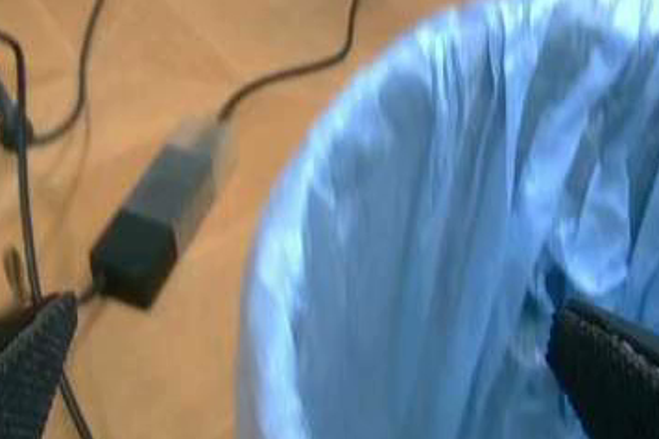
Not the length, the width: how wide is the power adapter at <152, 227>? (Unit: centimeters) Round it. Leave out the unit.
6
Could you tell me how long the power adapter at <152, 227> is in the real world? (Unit: centimeters) Round it. Leave out the unit.
17
What is the direct line distance between the power adapter at <152, 227> and the trash bin at <628, 139>? (Unit: centimeters) Round it. Leave out the unit.
35
